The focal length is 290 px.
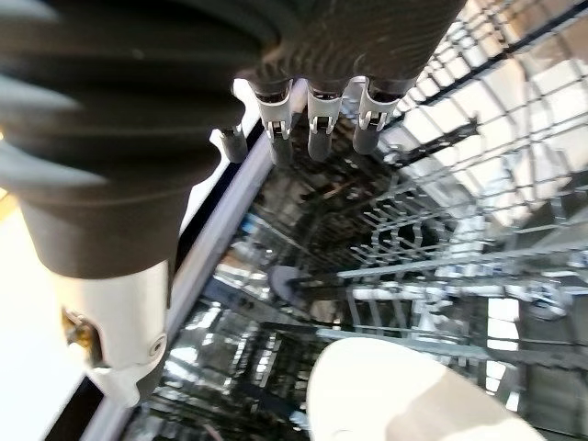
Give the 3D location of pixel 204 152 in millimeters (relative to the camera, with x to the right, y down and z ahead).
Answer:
(-17, -18, 65)

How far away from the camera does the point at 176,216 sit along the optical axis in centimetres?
7.0

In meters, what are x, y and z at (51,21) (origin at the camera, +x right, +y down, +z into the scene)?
(-0.034, -0.031, 0.042)

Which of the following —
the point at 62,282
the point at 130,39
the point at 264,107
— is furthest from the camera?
the point at 264,107

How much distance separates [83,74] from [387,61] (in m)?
0.076

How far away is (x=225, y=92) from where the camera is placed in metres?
0.064

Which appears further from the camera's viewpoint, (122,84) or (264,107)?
(264,107)

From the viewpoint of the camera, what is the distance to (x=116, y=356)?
0.084m

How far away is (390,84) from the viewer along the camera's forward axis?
0.111 metres

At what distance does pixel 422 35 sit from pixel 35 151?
0.316ft

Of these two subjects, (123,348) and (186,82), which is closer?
(186,82)

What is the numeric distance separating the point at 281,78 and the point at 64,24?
0.184ft

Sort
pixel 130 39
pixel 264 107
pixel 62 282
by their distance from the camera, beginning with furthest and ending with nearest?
pixel 264 107, pixel 62 282, pixel 130 39

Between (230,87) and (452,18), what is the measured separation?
0.070m

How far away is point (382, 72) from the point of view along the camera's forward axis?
0.089 meters

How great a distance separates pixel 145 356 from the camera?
3.57 inches

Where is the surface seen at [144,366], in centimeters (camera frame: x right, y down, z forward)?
(-4.4, 4.3, 9.4)

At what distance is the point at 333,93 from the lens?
0.142 metres

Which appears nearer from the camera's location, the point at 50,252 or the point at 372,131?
the point at 50,252

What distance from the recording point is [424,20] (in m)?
0.077

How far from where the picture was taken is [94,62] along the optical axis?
1.88 inches
